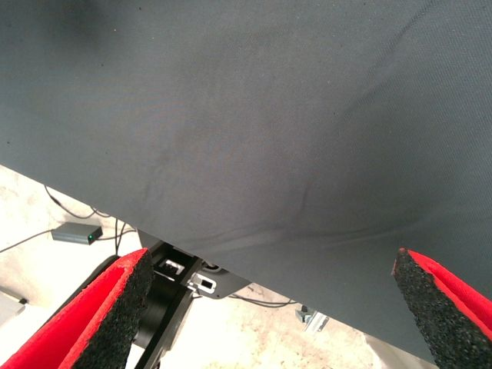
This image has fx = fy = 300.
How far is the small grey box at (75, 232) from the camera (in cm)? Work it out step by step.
Actual size ~ 23.1 cm
Opposite edges: (51, 230), (100, 235)
Size in pixels = sqrt((100 - 51)**2 + (235 - 230)**2) = 49 px
Distance from the camera = focal length * actual size / size in pixels = 300 * 23.1 / 49 = 141.4 cm
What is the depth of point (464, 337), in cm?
6.9
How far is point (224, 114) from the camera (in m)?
0.206
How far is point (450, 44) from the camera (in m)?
0.162
